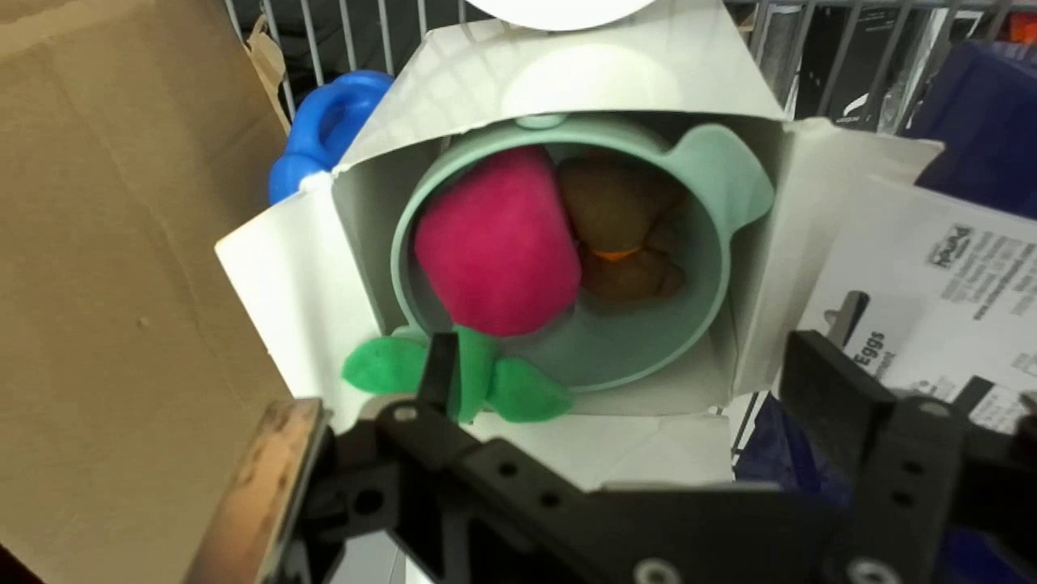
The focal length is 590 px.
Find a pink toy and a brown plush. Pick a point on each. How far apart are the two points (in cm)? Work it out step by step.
Pink toy: at (495, 248), depth ≈ 19.0 cm
Brown plush: at (625, 197), depth ≈ 19.8 cm
Offset across the image ≈ 4.6 cm
Depth offset = 19.8 - 19.0 = 0.8 cm
Total distance = sqrt(offset across the image^2 + depth offset^2) = sqrt(4.6^2 + 0.8^2) = 4.7 cm
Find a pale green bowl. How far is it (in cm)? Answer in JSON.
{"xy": [595, 349], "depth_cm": 24.2}
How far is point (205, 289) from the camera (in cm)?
28.1
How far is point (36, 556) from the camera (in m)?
0.233
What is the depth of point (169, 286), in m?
0.262
